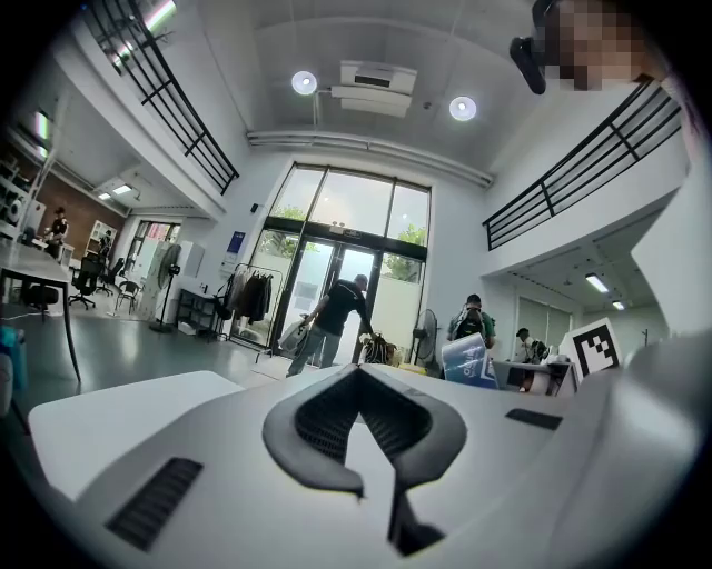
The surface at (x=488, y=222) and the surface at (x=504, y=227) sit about 0.5 m from each other.
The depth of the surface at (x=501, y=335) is 2.7 m.
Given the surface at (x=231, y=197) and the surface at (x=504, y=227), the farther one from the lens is the surface at (x=231, y=197).
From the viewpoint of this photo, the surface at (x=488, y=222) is 3.0 m away.
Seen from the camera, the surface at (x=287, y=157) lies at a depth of 3.3 m.
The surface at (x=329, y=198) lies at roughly 3.5 m from the camera.
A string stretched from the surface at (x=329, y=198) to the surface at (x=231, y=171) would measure 2.5 m.
